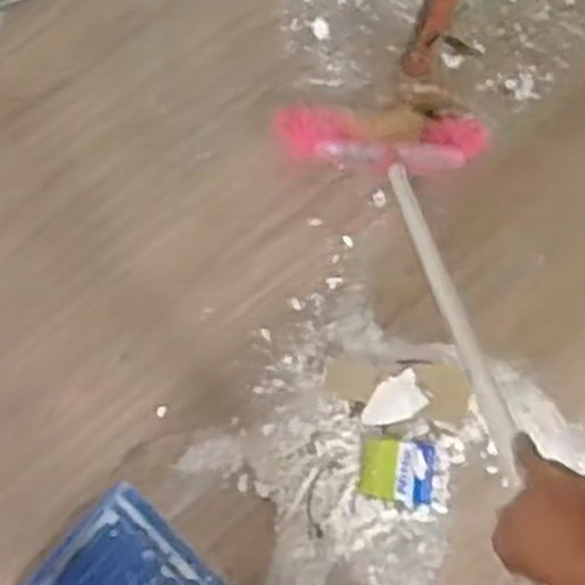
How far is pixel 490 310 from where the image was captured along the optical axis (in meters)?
1.359

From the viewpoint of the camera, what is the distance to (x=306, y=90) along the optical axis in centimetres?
141.8

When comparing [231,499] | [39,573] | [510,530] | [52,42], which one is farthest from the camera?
[52,42]

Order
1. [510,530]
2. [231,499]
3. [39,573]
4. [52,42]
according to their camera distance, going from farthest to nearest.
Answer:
[52,42] → [231,499] → [39,573] → [510,530]

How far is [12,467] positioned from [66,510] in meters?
0.100

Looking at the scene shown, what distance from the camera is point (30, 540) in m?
1.288

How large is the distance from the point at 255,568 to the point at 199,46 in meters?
0.796

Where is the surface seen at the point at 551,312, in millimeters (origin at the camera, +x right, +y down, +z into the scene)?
(374, 29, 1357)

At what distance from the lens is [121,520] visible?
3.811 feet

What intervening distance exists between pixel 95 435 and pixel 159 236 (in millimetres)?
304

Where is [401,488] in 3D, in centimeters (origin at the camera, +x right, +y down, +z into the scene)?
(15.1, 27.3, 130.7)

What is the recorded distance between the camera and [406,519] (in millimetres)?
1307

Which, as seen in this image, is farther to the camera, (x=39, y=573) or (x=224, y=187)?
(x=224, y=187)

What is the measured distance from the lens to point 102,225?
4.447ft

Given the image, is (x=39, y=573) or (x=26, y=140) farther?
(x=26, y=140)

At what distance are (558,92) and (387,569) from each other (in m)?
0.781

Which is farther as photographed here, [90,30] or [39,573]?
[90,30]

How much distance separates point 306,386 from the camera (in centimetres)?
132.0

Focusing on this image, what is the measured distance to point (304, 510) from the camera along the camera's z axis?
129.6 cm

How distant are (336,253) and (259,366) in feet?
0.666

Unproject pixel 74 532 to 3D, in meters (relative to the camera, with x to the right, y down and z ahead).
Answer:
(-0.274, 0.301, 1.155)

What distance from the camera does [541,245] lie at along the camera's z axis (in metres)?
1.360

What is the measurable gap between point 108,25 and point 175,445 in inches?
26.44
